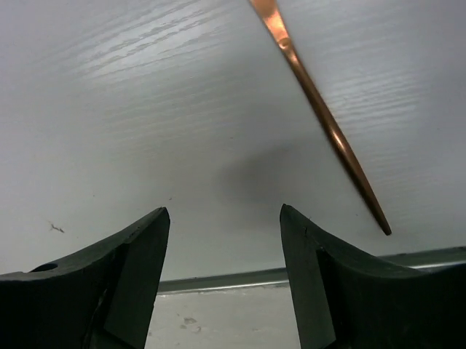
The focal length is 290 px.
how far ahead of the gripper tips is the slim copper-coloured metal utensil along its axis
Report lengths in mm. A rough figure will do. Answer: ~79 mm
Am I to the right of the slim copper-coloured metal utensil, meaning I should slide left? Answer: no
